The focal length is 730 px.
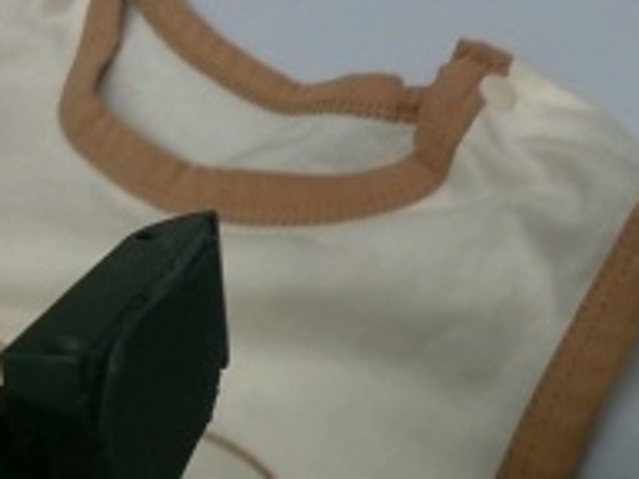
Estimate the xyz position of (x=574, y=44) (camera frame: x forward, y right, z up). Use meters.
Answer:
(0.169, 0.062, 0.048)

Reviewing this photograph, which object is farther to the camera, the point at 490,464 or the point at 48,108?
the point at 48,108

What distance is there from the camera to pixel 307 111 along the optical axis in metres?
0.18

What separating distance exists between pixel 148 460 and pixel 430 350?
8.0 cm

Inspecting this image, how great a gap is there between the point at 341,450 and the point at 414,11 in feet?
0.37

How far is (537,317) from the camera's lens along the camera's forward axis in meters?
0.14

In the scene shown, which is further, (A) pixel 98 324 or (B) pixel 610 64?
(B) pixel 610 64

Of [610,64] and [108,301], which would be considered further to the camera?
[610,64]

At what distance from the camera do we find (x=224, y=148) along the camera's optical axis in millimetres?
181

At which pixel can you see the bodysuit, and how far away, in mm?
[387, 264], 152 mm

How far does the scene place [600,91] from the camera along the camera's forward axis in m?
0.16

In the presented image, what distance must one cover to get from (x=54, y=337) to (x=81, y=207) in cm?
11.6

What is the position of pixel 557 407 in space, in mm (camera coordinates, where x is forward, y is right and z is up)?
(129, 44, -31)

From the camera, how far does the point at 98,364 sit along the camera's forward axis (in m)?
0.07

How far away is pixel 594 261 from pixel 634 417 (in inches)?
1.27

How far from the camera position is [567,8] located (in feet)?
0.57

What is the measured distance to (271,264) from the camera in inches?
6.20

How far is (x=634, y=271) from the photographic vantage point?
0.13 metres
